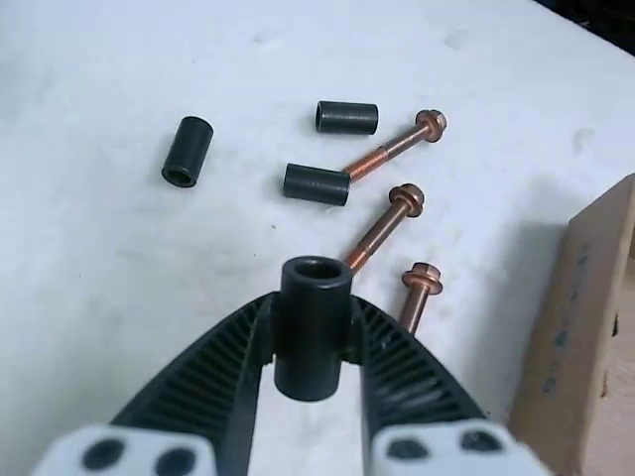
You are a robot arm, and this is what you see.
what is distance of the black sleeve seen at (315, 342) to the camera
I need it in inches. Answer: 4.5
How far away does the spot at pixel (305, 419) sit from the point where this was shot? I need it in inches. Answer: 7.5
Which is the more faraway one, the spot at pixel (556, 289) or the spot at pixel (316, 90)? Answer: spot at pixel (316, 90)
Give the depth of the spot at pixel (458, 329) relative to the camera. I need it in inches. Answer: 8.7
If I drew a straight line from the spot at pixel (365, 256) to the black sleeve seen at (315, 342), how long would it be? I need it in inches. Answer: 4.4
